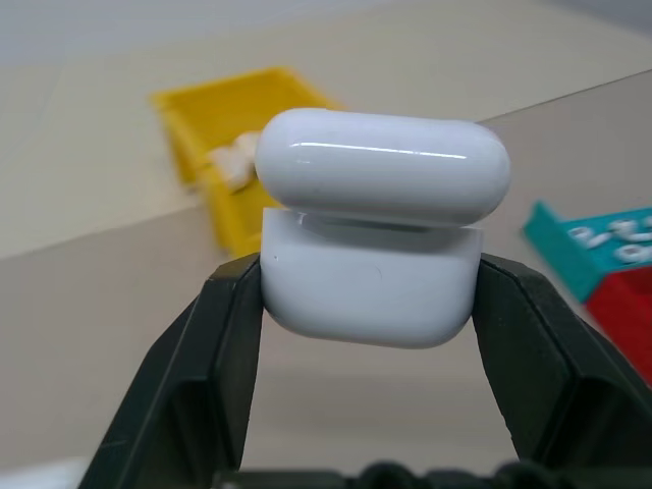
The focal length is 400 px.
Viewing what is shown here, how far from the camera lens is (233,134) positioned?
334mm

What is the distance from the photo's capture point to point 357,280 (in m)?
0.085

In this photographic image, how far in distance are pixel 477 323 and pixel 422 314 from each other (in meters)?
0.014

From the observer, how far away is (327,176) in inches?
2.88

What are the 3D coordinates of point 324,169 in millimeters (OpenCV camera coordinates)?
(0, -14, 73)

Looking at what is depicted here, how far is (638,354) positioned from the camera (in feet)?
0.708

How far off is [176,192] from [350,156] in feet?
0.961

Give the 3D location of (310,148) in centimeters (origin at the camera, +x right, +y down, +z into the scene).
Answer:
(-0.3, -1.8, 7.2)

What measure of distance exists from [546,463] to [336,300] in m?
0.047

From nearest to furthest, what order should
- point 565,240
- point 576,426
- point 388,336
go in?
point 576,426
point 388,336
point 565,240

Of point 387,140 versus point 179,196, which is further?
point 179,196

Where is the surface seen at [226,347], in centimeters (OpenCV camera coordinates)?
(-1.6, 1.7, 6.5)

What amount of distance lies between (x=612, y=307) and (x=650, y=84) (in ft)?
1.475

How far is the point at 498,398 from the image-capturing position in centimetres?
7.8

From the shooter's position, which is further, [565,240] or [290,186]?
[565,240]

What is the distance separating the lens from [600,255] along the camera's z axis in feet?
0.883

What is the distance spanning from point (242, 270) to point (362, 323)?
0.028 metres

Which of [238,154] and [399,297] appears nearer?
[399,297]

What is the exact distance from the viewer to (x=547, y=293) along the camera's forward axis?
7.2 centimetres

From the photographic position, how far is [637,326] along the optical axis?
21.6 cm

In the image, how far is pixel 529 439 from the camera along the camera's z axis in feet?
0.223

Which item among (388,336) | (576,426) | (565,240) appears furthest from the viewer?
(565,240)

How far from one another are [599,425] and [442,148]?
5.1cm
